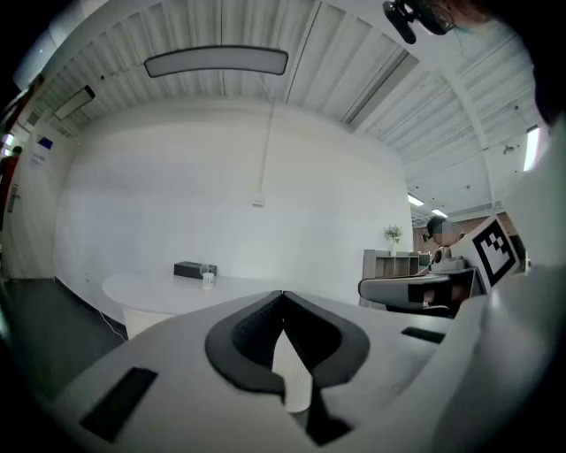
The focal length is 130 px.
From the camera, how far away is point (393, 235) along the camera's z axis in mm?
1179

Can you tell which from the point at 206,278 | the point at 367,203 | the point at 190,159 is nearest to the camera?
the point at 206,278

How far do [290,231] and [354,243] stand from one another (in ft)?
2.073

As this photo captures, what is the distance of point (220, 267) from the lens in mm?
879

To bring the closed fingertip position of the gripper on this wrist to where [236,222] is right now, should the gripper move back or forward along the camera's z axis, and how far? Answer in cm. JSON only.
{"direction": "forward", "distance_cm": 83.4}

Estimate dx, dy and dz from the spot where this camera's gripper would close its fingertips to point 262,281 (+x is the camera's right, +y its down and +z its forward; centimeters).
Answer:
(-15.1, 33.1, 76.9)

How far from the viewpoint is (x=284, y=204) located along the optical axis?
3.429 ft

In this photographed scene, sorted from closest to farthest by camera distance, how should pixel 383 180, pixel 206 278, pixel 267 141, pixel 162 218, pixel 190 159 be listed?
pixel 206 278
pixel 162 218
pixel 190 159
pixel 267 141
pixel 383 180

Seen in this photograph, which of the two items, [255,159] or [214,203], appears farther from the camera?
[255,159]

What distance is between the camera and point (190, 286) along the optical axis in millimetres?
580

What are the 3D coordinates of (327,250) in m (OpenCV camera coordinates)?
(0.376, 0.207, 1.081)

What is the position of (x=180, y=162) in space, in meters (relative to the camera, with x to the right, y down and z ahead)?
(-0.848, -0.533, 0.889)

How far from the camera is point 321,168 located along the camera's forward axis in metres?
1.180

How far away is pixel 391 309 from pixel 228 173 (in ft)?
3.749

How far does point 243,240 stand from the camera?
0.941m

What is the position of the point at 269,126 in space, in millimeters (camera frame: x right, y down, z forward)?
(-133, -980, 1122)

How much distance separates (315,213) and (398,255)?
3.779 ft

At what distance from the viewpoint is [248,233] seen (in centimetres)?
95.4

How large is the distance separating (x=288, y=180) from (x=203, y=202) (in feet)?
2.270

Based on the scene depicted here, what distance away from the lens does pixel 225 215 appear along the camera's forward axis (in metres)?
0.933

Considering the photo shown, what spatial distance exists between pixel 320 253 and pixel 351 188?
734 millimetres

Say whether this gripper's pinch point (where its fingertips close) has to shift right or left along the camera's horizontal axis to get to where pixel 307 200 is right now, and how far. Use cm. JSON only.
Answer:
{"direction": "right", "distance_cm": 19.6}

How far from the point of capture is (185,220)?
0.857 metres

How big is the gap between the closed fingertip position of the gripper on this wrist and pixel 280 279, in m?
0.920

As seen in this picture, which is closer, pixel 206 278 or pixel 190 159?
pixel 206 278

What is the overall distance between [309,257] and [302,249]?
0.291ft

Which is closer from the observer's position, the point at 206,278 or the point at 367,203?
the point at 206,278
